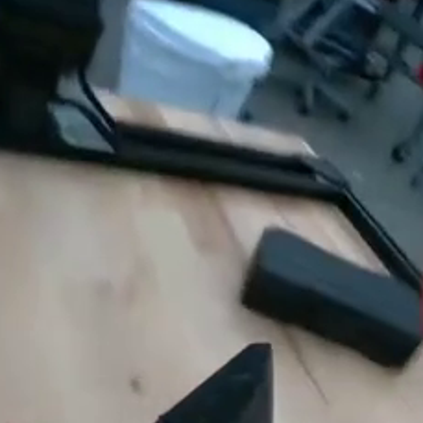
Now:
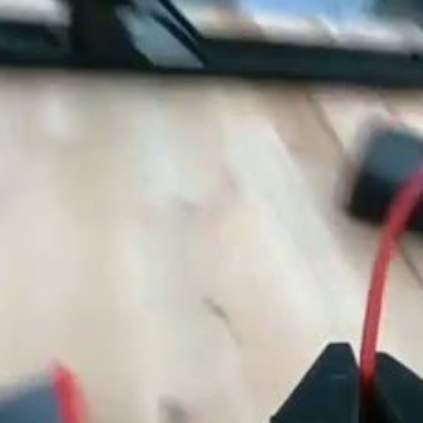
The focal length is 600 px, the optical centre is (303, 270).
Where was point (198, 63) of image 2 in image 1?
[111, 150]
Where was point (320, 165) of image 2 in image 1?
[221, 258]
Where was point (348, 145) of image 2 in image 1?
[244, 241]
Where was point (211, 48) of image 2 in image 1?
[125, 140]
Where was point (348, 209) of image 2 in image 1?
[246, 301]
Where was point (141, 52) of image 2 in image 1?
[60, 134]
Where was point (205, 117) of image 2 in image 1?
[119, 203]
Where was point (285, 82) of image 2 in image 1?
[189, 177]
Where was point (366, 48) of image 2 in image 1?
[261, 156]
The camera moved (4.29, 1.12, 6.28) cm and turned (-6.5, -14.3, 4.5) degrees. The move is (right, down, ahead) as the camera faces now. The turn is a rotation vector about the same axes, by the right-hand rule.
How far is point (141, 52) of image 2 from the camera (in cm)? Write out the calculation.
Match in image 1: (60, 134)
Lens distortion: small
Corrected for the turn = (60, 134) rotated by (6.5, 14.3, -4.5) degrees = (205, 85)
Parallax in x = 205 − 141 = 64 px
Pixels from centre = 205 − 303 = -98 px
Depth = (focal length × move right − pixels from centre × move ahead) / parallax = (600 × 4.29 − (-98) × 6.28) / 64 = (2574 − (-615.44)) / 64 = 3189.44 / 64 = 49.8 cm
